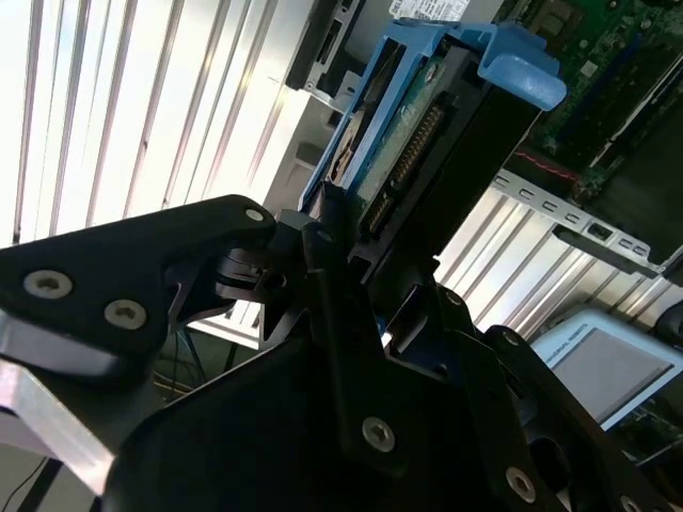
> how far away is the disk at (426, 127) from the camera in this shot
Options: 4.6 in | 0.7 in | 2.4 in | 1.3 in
4.6 in
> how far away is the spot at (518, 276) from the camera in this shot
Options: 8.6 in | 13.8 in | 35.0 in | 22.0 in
22.0 in
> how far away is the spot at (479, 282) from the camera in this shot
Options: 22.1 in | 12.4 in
22.1 in
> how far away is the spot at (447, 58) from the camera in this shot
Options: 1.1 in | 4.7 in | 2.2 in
4.7 in
